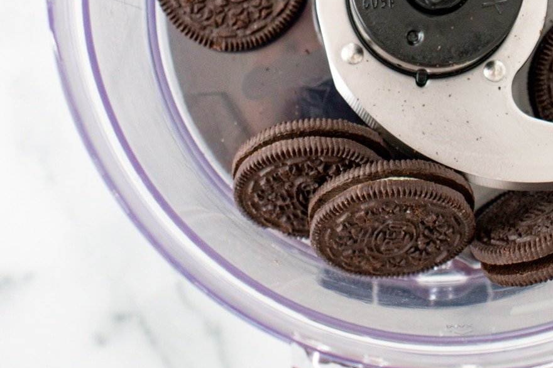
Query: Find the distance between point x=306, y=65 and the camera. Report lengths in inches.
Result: Approximately 17.7 inches.
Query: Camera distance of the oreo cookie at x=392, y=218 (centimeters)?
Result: Approximately 40.3 centimeters.
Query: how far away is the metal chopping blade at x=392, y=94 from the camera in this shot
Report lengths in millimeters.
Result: Approximately 421 millimeters.
